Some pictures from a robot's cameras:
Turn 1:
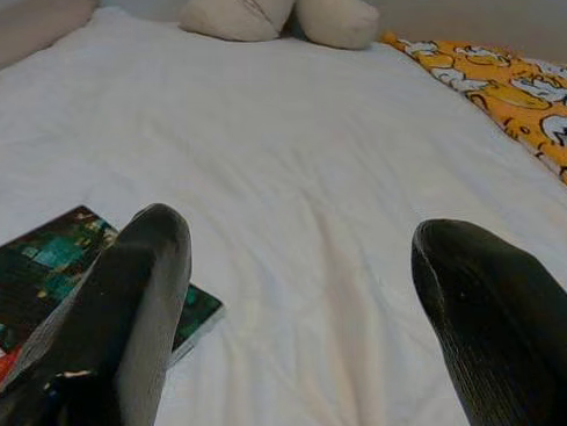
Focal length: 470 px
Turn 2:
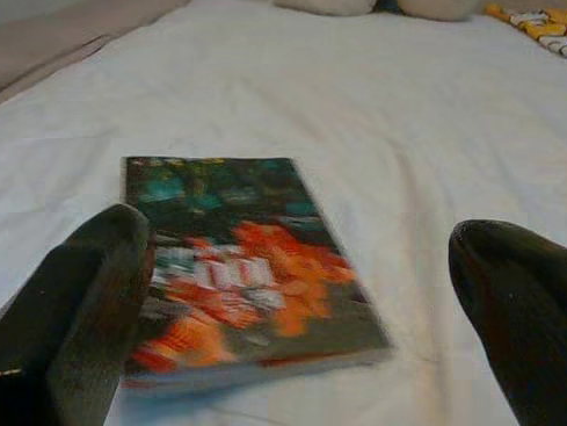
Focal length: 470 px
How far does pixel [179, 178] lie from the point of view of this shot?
14.3 inches.

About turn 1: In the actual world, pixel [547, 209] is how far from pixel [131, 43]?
30.9 inches.

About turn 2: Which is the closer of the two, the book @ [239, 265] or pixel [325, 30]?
The book @ [239, 265].

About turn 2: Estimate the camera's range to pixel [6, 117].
18.9 inches.

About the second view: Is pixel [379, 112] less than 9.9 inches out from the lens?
No.

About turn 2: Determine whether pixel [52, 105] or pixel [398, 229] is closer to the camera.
Pixel [398, 229].

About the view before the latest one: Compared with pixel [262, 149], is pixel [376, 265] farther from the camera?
No.

